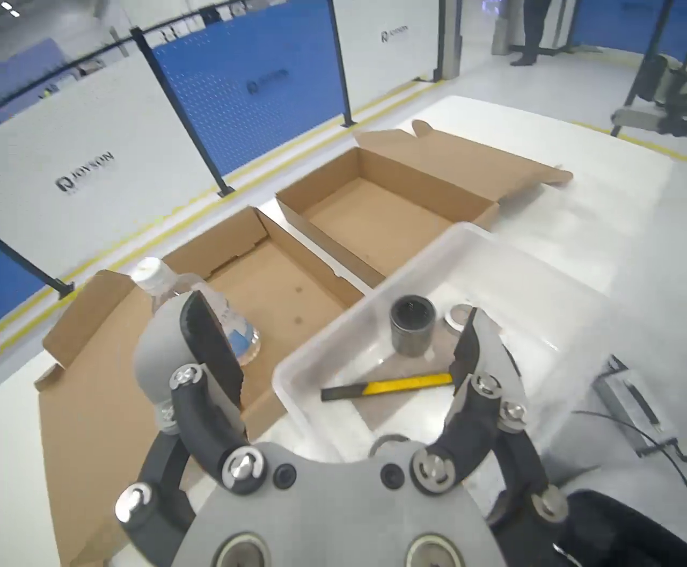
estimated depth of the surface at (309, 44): 200.5 centimeters
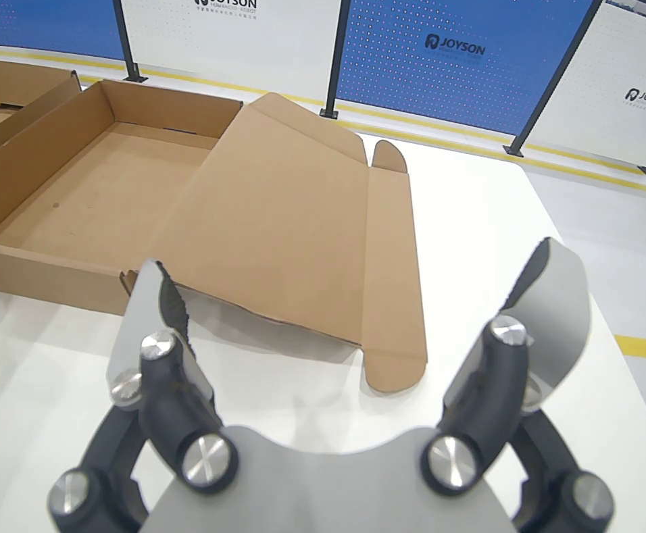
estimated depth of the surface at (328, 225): 36.1 centimeters
